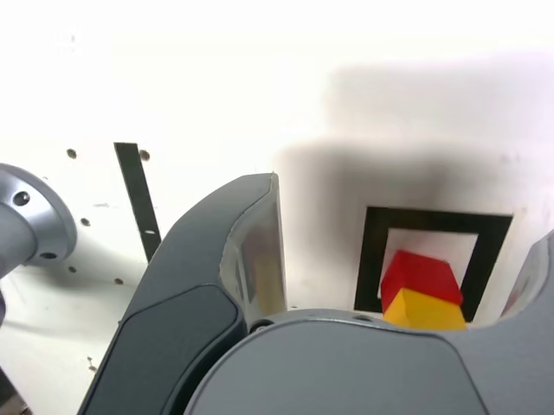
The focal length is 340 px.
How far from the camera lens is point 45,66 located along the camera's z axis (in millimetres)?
234

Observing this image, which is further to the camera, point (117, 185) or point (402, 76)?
point (117, 185)

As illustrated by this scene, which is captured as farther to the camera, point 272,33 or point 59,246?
point 59,246

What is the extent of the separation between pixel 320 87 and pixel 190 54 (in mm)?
85

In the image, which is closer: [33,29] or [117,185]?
[33,29]

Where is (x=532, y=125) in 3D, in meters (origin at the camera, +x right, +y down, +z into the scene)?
(0.152, -0.049, 0.197)

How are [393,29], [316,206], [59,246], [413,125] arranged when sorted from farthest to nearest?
[59,246] → [316,206] → [413,125] → [393,29]

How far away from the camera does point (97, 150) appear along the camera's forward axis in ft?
0.858

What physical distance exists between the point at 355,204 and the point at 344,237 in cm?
3.0

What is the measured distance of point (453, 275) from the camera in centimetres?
24.2

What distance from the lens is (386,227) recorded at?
249mm

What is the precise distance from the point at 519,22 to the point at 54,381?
625 mm

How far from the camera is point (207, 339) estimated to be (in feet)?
0.210

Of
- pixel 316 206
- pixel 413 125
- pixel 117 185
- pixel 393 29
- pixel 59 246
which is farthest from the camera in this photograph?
pixel 59 246

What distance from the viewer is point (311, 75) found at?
0.676ft

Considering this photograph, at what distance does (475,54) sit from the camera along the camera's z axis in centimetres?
18.5

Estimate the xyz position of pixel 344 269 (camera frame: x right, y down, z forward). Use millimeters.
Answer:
(57, 50, 275)

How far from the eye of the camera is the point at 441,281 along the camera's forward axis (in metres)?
0.234

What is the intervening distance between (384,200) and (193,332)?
0.654 feet

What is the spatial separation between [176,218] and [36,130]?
127 mm

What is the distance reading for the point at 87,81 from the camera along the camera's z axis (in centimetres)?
23.4

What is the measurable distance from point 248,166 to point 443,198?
0.138 meters

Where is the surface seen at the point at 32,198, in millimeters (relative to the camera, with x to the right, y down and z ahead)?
(-203, -8, 281)
